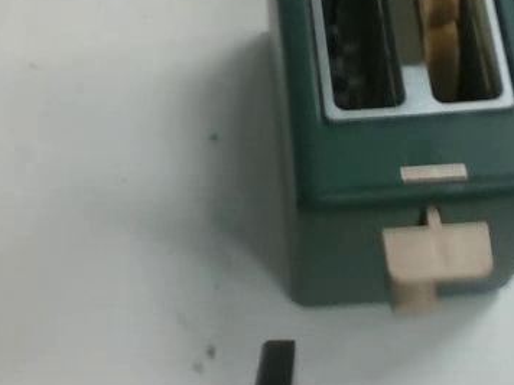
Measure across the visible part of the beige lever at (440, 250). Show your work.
Real size ~ 5.4 cm
Endpoints: (388, 272), (489, 231)
Size in the image = sqrt((489 - 388)**2 + (272 - 231)**2) = 109 px
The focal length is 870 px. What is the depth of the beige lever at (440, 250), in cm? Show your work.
Distance from the camera = focal length * real size / size in the image = 870 * 5.4 / 109 = 43.1 cm
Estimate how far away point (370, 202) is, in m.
0.413
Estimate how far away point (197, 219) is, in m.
0.572
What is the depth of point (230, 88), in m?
0.615
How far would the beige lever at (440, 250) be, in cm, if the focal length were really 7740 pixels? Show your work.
Distance from the camera = focal length * real size / size in the image = 7740 * 5.4 / 109 = 383.4 cm
